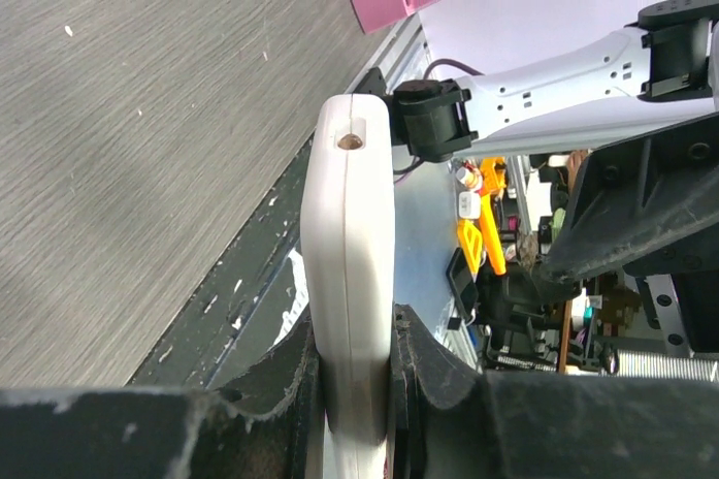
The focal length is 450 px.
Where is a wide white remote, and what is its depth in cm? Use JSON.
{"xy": [347, 227], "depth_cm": 7.4}
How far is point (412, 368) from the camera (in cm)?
8.6
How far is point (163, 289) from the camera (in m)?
0.341
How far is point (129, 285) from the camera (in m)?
0.317
